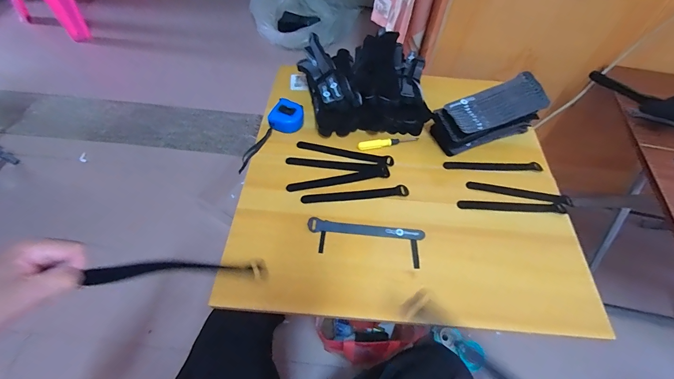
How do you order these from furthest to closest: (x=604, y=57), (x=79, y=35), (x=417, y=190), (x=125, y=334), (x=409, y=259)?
(x=79, y=35) → (x=125, y=334) → (x=604, y=57) → (x=417, y=190) → (x=409, y=259)

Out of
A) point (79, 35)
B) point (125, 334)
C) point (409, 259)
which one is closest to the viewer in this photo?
point (409, 259)

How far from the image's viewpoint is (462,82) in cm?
83.2

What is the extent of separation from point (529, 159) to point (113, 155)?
1449 millimetres

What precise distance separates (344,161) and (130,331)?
92.3 centimetres

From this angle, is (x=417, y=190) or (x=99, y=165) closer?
(x=417, y=190)

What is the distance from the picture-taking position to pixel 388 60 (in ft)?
2.152

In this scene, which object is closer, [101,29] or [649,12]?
[649,12]

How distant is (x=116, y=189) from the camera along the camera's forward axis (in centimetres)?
131.1

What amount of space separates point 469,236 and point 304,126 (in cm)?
39.3

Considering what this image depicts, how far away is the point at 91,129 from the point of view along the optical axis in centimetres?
138.6

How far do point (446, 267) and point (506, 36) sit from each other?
0.620 m

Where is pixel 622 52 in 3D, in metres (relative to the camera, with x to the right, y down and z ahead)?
(0.673, -0.322, 0.746)

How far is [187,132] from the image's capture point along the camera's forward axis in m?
1.299

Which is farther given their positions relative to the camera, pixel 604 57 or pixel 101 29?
pixel 101 29

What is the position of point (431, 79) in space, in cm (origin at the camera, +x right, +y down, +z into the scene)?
(25.1, -29.3, 84.1)

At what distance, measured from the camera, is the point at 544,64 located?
0.810 meters

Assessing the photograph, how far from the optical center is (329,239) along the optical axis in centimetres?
53.1

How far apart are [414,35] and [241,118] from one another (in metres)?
0.795

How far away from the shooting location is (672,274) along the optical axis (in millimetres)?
1004

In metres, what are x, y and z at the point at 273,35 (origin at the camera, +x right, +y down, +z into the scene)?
(-0.332, -0.803, 1.644)

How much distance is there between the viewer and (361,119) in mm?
642

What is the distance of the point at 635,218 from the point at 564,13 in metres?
0.866
